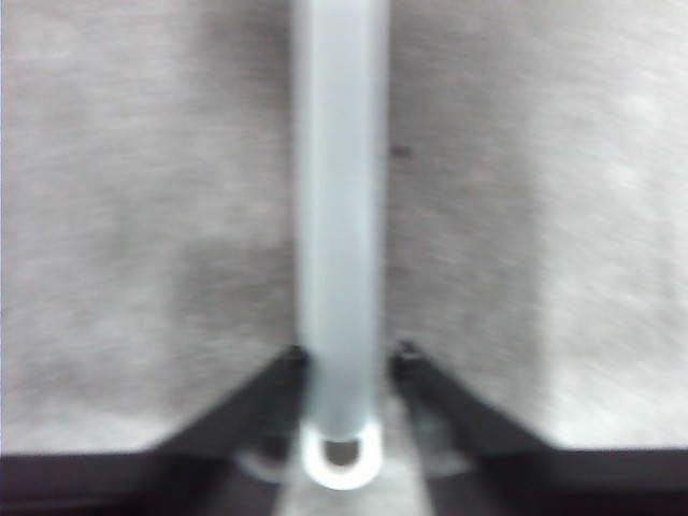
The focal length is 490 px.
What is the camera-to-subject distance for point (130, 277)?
13.2cm

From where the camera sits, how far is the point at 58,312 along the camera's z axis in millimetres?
131

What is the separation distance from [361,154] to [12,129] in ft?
0.313

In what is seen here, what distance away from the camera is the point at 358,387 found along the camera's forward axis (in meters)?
0.127

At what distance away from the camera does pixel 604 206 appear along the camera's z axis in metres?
0.140

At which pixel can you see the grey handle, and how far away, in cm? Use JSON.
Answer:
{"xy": [339, 194], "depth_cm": 12.4}

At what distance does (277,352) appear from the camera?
133 mm

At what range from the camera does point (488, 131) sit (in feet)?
0.458

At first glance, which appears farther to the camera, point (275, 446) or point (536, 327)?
point (536, 327)

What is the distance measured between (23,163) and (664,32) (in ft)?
0.612

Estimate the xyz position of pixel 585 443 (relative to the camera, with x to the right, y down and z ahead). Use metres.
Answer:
(0.065, 0.051, 0.137)

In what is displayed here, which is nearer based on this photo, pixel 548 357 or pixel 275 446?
pixel 275 446

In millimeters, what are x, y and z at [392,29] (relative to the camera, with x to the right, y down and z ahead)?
(12, -65, 140)

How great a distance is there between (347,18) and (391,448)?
0.112 m

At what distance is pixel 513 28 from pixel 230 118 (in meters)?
0.085

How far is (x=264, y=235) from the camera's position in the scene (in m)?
0.135

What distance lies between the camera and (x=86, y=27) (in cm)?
13.5
